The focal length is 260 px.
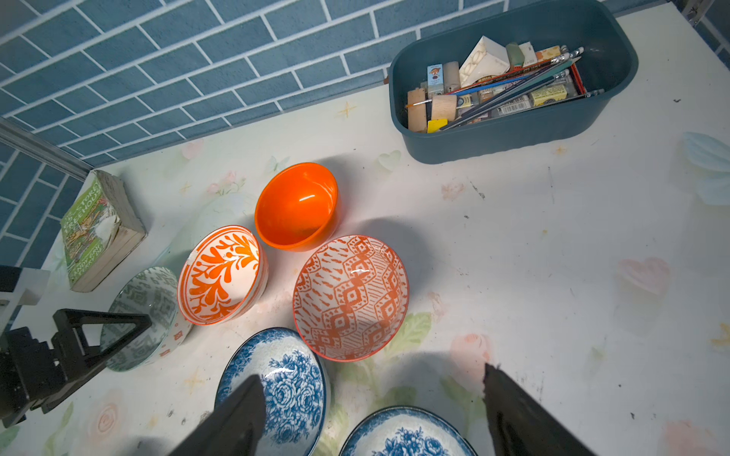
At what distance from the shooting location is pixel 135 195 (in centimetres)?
51.7

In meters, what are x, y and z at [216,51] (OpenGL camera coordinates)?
(-0.252, 0.286, -0.426)

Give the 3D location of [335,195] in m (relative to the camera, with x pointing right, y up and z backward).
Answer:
(-0.038, 0.045, -0.304)

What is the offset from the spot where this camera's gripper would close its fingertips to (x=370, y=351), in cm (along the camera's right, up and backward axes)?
(0.1, -4.5, -13.3)

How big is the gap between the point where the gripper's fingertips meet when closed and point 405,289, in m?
0.151

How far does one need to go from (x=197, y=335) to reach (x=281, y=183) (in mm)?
225

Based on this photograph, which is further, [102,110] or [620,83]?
[102,110]

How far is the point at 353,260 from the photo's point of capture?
0.982 feet

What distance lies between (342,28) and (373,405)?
1.578 ft

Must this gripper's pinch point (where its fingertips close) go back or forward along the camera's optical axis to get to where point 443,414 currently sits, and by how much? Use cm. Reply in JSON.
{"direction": "forward", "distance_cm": 14.6}

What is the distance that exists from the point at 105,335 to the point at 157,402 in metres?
0.103

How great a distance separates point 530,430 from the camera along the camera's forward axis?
0.067 meters

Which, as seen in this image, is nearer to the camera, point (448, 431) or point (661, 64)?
point (448, 431)

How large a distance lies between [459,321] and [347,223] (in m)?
0.179

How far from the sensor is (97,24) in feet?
1.286

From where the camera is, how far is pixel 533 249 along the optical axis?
0.904ft

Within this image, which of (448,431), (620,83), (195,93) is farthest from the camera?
(195,93)

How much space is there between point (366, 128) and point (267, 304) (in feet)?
0.944

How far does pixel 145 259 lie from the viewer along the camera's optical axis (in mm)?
436

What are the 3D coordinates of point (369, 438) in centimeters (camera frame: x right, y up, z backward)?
(0.2, -16.2, -22.0)

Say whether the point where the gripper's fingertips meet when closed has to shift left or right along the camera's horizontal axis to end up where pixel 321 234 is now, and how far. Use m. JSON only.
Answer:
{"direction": "left", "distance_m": 0.054}

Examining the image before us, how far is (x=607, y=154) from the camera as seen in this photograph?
0.961 ft

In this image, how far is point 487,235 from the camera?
294mm

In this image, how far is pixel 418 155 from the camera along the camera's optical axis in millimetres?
339

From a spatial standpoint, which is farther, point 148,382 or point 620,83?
point 148,382

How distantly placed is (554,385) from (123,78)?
2.490ft

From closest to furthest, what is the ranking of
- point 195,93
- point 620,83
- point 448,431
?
point 448,431, point 620,83, point 195,93
